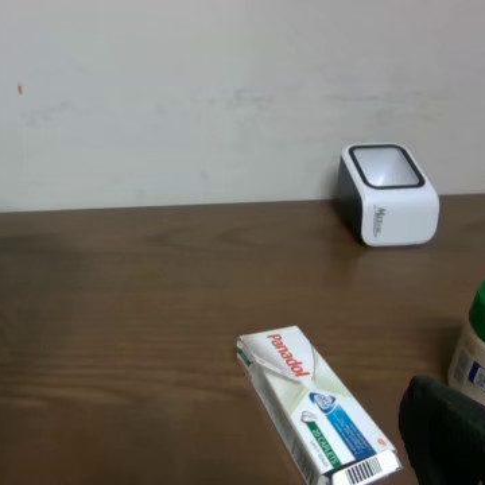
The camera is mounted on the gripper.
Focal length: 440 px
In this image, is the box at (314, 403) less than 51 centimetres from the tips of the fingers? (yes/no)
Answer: yes
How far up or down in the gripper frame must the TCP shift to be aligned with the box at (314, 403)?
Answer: 14.3 centimetres down
